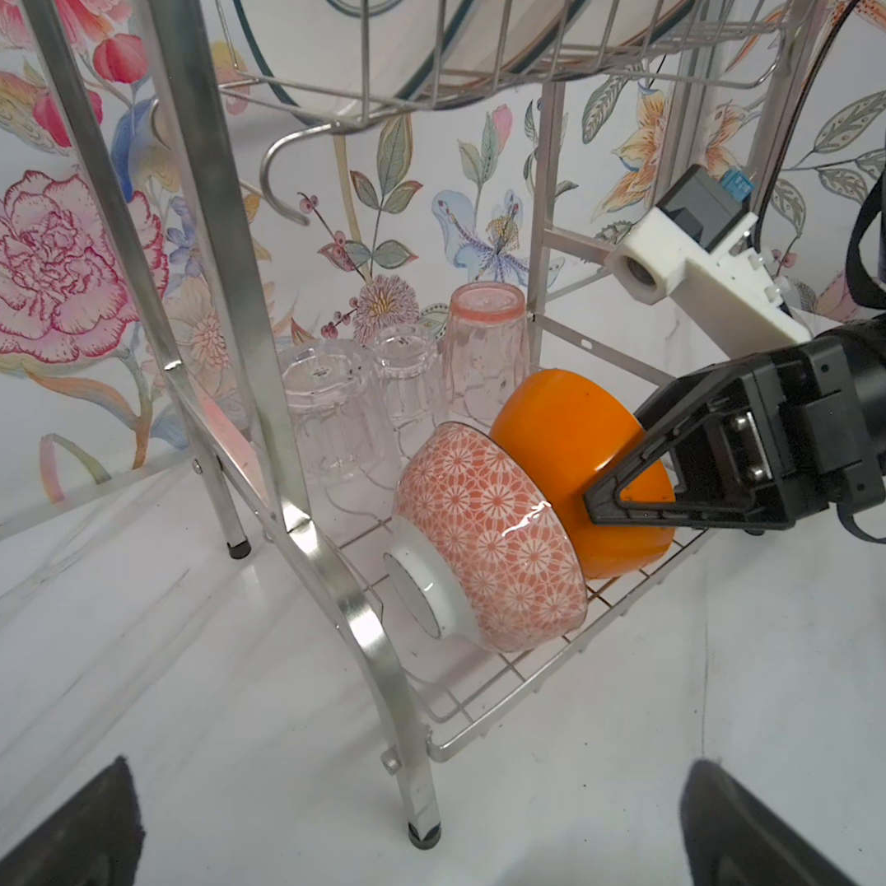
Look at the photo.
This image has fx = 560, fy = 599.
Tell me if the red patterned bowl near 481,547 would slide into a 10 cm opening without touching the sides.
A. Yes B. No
A. Yes
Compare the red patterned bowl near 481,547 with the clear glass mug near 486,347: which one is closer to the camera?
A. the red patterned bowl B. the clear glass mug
A. the red patterned bowl
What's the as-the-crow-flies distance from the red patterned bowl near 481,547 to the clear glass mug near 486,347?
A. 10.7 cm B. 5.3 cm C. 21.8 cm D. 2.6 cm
C. 21.8 cm
